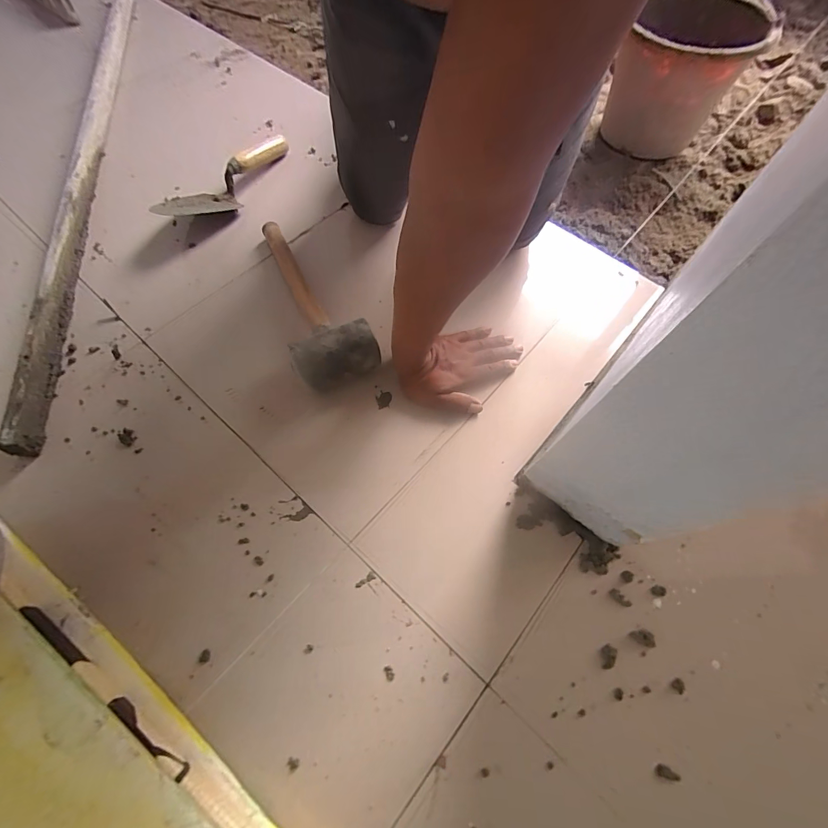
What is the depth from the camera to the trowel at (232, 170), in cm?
64.6
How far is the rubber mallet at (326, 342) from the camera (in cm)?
53.4
